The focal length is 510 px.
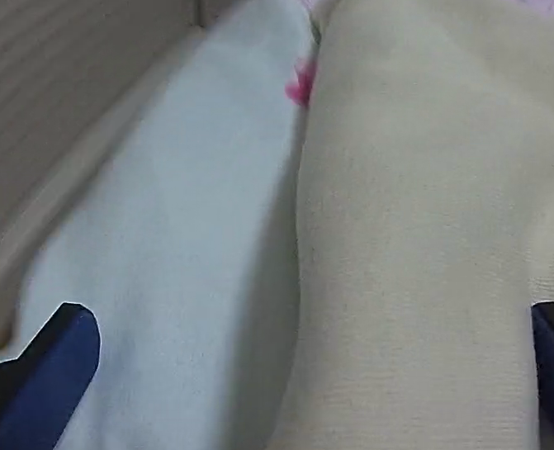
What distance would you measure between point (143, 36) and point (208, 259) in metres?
1.07

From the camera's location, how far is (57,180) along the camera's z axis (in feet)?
3.05

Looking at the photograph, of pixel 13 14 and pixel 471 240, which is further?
pixel 13 14

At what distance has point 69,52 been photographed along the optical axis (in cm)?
85.8

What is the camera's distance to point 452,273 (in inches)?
4.18

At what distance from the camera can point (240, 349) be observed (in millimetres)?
120

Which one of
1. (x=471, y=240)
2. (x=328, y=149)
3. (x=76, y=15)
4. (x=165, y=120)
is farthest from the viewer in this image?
(x=76, y=15)

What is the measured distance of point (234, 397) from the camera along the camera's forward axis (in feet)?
0.37

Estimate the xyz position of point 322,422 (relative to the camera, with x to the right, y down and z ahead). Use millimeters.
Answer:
(7, 34, 84)

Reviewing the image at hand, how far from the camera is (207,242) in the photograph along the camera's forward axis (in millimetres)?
138

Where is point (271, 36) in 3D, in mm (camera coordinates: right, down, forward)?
(-3, -82, 214)

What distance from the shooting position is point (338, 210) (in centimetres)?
12.0

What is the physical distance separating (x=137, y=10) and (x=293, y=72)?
97.2cm

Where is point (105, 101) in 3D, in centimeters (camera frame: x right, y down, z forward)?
(-36.4, -25.1, 101.2)

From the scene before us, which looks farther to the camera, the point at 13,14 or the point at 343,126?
the point at 13,14

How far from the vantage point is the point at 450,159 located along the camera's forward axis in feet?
0.43

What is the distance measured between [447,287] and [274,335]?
0.04 metres

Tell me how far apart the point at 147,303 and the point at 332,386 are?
0.186ft

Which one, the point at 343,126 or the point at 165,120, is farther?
the point at 165,120

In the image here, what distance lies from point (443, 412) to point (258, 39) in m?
0.18

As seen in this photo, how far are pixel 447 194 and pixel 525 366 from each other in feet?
0.16

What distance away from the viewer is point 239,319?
0.409 ft

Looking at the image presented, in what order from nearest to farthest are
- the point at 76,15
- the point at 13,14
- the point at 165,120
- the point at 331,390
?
the point at 331,390
the point at 165,120
the point at 13,14
the point at 76,15
